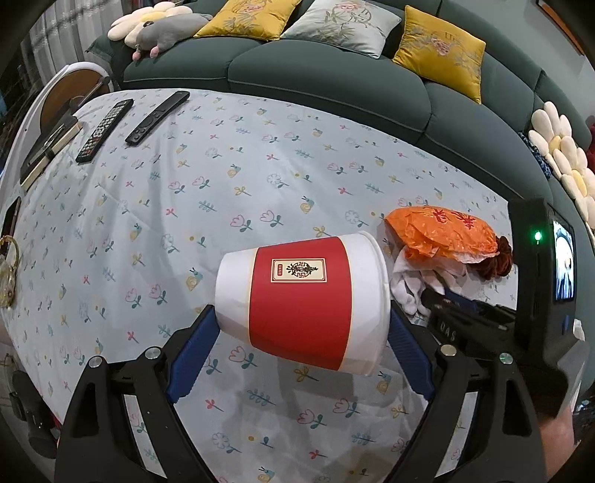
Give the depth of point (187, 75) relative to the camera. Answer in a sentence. The depth is 64.4 cm.
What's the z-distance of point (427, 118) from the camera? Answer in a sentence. It's 56.0 cm away.
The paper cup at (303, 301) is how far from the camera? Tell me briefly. Looks like 10.4 cm.
